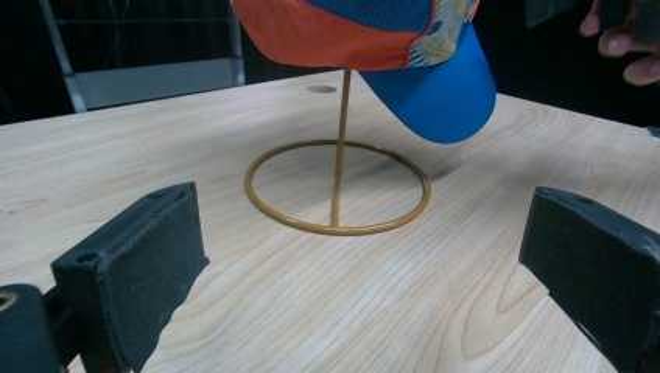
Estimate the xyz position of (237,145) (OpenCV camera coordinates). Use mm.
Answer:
(-95, -43, 352)

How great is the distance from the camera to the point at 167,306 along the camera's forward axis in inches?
2.96

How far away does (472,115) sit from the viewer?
0.862 ft

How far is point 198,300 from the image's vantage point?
0.18m

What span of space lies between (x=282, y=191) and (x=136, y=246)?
213mm

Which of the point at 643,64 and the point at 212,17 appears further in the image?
the point at 212,17

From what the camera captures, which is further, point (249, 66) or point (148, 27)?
point (249, 66)

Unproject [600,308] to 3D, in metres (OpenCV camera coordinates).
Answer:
(0.055, 0.025, 0.068)

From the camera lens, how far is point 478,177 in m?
0.32

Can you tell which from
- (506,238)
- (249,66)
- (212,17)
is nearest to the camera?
(506,238)

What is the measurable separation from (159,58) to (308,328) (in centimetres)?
192.1

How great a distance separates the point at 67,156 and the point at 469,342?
0.36 metres

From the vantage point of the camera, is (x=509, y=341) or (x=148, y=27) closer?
(x=509, y=341)

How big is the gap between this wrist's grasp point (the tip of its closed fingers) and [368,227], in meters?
0.12

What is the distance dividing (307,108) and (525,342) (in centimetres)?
37.6

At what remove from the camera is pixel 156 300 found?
0.07 metres

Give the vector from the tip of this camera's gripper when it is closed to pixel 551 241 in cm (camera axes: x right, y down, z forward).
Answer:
(4.3, 0.7, -3.3)

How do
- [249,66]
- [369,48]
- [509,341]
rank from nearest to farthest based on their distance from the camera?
[509,341] < [369,48] < [249,66]

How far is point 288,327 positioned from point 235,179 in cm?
15.6

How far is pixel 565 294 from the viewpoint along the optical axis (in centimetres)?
7.7

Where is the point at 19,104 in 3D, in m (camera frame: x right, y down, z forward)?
(-1.434, -0.379, 1.554)

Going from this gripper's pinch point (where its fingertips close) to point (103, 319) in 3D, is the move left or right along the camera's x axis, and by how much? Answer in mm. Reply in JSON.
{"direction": "left", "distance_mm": 49}

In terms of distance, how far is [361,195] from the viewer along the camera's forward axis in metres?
0.28

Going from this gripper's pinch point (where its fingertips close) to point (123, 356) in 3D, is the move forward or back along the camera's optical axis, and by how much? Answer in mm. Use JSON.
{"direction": "back", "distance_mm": 52}

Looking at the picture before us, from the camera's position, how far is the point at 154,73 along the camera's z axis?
1.58 meters

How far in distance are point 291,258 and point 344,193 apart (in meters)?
0.09

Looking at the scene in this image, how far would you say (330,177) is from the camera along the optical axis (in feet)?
0.99
